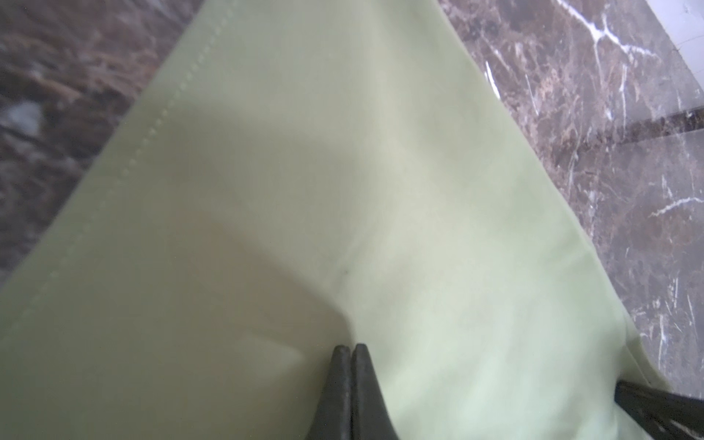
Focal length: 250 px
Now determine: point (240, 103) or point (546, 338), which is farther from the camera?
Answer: point (546, 338)
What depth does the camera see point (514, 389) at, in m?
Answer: 0.126 m
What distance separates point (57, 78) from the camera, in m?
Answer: 0.066 m
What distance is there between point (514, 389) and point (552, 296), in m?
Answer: 0.065 m
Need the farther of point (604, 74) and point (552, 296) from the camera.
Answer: point (604, 74)
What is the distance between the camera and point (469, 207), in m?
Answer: 0.120 m
